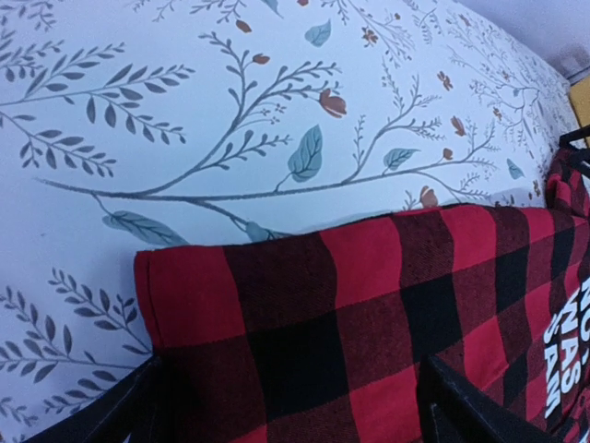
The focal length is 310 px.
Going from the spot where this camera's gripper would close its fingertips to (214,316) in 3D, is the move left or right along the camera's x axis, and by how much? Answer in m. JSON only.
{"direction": "left", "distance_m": 0.026}

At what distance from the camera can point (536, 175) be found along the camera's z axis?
0.242 m

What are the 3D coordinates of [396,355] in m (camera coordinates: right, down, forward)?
(0.048, 0.064, 0.130)

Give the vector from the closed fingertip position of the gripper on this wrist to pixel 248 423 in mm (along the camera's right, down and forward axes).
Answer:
(-16, 22, 2)

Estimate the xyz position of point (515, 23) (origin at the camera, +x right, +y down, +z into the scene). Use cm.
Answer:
(33.3, -28.9, 32.4)

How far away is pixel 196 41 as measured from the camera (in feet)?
0.424

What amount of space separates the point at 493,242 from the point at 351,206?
9.9cm

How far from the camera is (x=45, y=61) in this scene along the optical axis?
98 millimetres

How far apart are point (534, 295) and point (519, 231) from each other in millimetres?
57

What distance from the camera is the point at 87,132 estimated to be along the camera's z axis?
0.102 meters

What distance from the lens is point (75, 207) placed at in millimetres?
95

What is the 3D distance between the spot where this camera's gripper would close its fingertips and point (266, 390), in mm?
17

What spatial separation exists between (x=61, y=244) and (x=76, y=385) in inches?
2.00

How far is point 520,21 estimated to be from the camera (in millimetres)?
319

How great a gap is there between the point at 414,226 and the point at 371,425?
97mm

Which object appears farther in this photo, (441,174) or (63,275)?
(441,174)

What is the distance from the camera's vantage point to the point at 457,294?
151 mm

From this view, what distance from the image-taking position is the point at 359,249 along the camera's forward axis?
0.426 ft

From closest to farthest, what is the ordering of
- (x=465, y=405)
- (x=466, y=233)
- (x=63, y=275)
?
(x=465, y=405) < (x=63, y=275) < (x=466, y=233)

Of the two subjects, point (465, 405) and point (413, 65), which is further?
point (413, 65)

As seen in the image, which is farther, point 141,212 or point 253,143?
point 253,143

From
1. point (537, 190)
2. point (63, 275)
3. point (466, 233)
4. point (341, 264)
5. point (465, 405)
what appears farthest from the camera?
point (537, 190)

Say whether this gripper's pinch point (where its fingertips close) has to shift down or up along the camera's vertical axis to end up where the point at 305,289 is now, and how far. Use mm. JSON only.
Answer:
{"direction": "up", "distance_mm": 25}

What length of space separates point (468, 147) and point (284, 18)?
149mm

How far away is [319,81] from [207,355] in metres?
0.135

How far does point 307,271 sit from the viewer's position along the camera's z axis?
0.387ft

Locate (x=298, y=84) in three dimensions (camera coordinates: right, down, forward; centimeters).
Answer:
(0.3, -6.5, 14.6)
